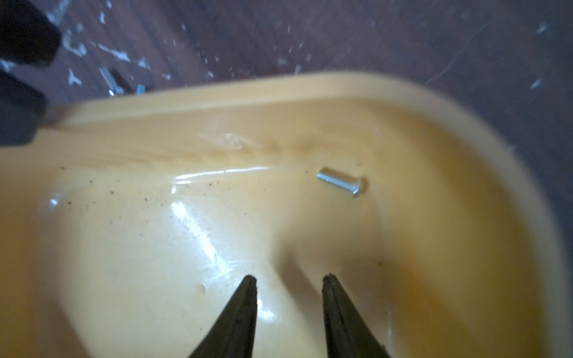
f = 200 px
How far from the camera would you say the screw at (x=343, y=180) is in mm? Format: JSON

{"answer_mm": 108}

Which way should you move, and how far in each direction, so you point directly at the screw at (x=343, y=180) in mm? Format: JSON Positive means right and up.

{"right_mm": 30, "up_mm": 37}

